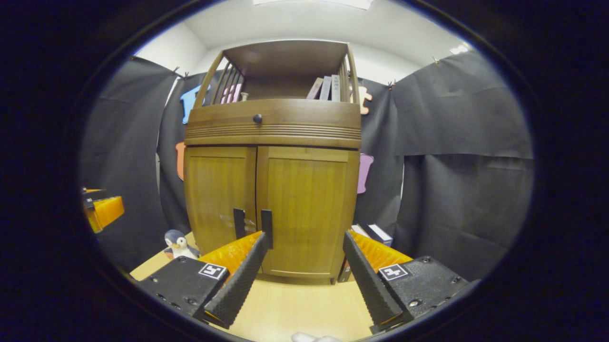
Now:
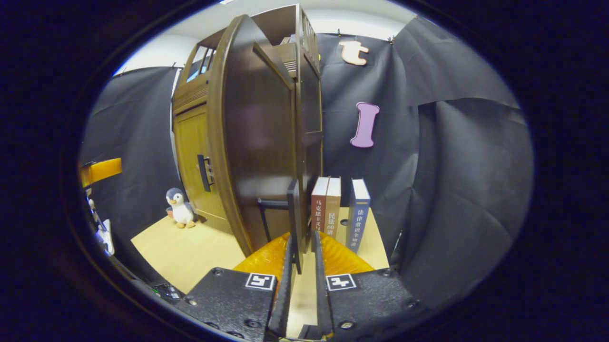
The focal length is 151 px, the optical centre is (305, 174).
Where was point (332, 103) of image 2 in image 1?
hidden
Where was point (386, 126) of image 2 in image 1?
[376, 173]
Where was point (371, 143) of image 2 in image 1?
[364, 190]
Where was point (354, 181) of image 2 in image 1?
[370, 226]
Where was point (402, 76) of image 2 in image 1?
[394, 127]
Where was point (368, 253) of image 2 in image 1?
hidden
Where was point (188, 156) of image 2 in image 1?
[204, 202]
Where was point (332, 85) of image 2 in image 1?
hidden
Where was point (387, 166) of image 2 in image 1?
[375, 207]
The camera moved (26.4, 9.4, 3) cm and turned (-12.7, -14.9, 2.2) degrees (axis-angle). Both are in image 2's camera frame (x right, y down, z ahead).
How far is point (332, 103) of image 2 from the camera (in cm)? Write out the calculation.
Match in image 1: hidden, so can't triangulate
Depth ≈ 79.4 cm
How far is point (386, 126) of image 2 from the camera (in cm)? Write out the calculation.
Match in image 1: (376, 173)
Lens distortion: too large to triangulate
Depth ≈ 79.2 cm
